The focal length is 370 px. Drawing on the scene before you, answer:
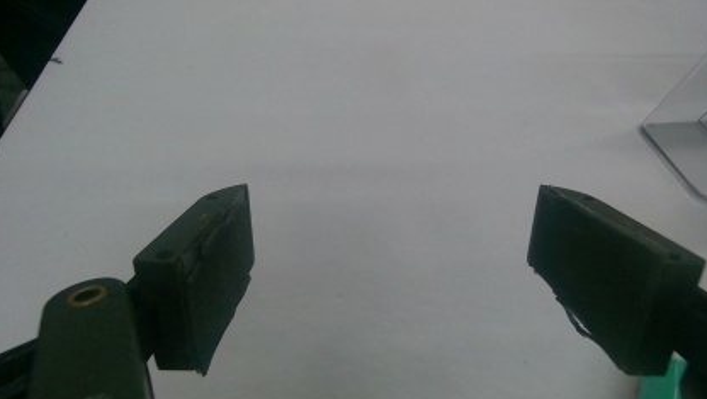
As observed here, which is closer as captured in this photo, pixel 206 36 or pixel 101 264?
pixel 101 264

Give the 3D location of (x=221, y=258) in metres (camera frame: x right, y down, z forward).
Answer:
(-0.027, 0.012, 0.076)

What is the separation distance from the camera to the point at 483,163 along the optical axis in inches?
7.67

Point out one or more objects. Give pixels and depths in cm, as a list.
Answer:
- organizer (685, 141): 20.7 cm

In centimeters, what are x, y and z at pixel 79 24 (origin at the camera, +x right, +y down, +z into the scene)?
(-18.1, -11.5, 24.2)

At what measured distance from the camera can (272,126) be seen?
20.0 cm

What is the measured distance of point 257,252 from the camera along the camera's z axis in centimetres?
15.5

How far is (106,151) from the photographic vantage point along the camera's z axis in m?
0.180

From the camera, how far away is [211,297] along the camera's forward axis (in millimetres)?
72

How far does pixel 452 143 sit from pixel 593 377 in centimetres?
12.3

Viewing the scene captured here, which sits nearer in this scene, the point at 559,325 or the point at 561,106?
the point at 559,325

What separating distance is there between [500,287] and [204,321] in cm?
12.3

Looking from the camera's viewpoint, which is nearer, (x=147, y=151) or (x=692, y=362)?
(x=692, y=362)

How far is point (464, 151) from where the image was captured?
19.9cm

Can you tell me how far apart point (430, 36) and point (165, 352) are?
0.264 m

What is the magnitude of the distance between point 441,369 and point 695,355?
0.081 meters

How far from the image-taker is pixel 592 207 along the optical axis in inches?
3.28

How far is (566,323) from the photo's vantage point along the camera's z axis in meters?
0.146
